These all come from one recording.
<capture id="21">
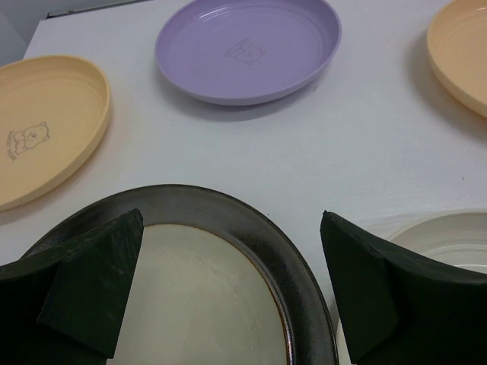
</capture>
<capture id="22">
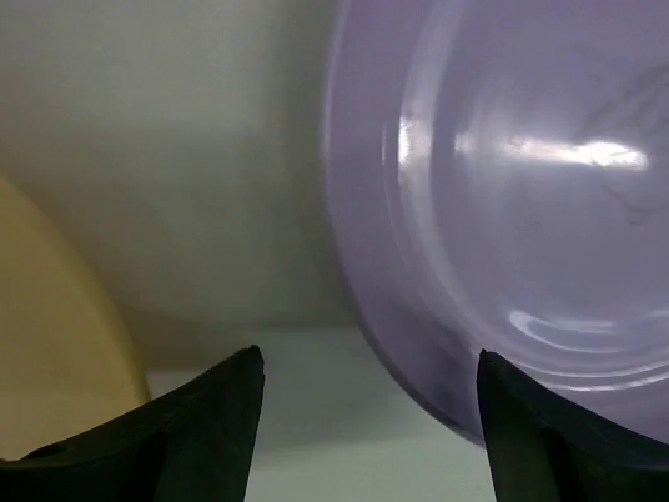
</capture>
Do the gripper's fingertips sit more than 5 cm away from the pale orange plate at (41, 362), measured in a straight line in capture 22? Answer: yes
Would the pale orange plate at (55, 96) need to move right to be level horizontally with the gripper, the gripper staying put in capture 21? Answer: yes
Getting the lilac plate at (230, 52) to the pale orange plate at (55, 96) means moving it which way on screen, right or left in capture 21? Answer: left
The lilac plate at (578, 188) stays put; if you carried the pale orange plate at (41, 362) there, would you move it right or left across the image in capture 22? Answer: right
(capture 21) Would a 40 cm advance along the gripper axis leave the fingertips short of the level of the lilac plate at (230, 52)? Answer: no
